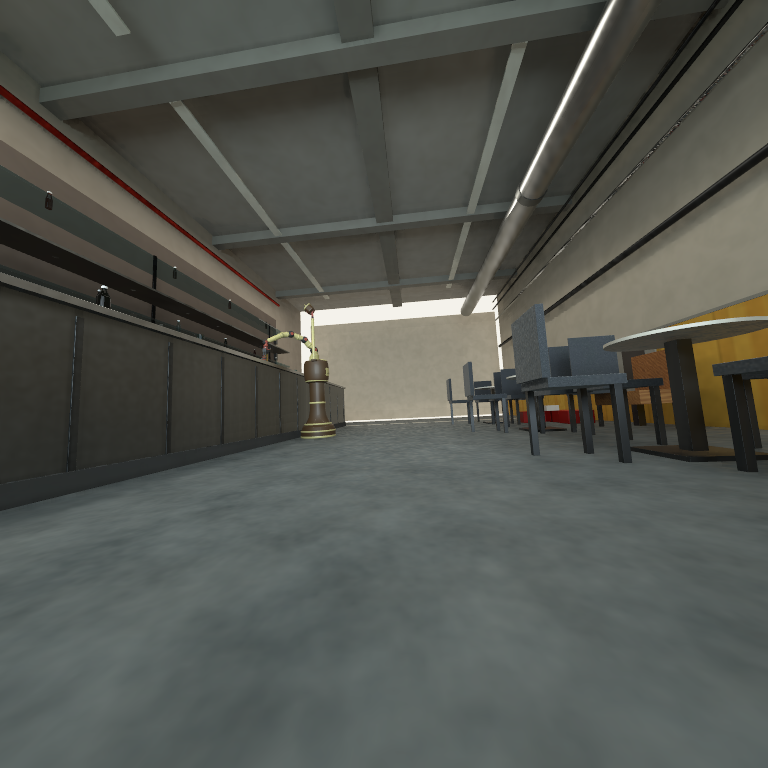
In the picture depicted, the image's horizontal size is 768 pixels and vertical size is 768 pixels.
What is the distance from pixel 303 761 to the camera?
298mm

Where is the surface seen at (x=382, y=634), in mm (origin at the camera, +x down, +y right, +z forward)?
(414, -2, 462)

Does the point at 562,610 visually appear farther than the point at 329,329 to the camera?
No

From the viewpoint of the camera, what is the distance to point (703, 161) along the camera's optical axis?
3182mm

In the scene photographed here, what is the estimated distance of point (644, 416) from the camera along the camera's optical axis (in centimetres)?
375.8

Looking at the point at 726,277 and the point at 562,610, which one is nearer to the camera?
the point at 562,610

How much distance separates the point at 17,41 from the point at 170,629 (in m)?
6.126

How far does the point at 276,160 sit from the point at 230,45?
146.8 centimetres

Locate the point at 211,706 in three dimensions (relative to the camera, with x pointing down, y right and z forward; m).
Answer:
(0.415, -0.222, 0.359)

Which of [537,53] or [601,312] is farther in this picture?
[601,312]

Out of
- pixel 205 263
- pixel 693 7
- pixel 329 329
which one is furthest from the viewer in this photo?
pixel 329 329

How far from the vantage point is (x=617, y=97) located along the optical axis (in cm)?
393.6

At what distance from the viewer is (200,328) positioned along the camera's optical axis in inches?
205.98

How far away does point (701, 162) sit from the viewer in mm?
3204

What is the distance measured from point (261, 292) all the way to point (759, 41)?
30.186ft

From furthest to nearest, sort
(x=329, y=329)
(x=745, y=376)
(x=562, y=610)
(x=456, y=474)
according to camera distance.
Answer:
(x=329, y=329) > (x=745, y=376) > (x=456, y=474) > (x=562, y=610)

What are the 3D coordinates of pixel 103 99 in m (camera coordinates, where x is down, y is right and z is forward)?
(-3.511, -3.462, 3.446)

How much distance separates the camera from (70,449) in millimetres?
1548

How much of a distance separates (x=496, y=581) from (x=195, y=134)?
594.5cm

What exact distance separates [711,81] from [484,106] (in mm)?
2425

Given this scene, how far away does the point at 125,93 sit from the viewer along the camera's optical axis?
11.139 feet

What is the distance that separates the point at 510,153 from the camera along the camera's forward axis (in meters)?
4.730

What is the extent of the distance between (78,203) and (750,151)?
732.7 centimetres
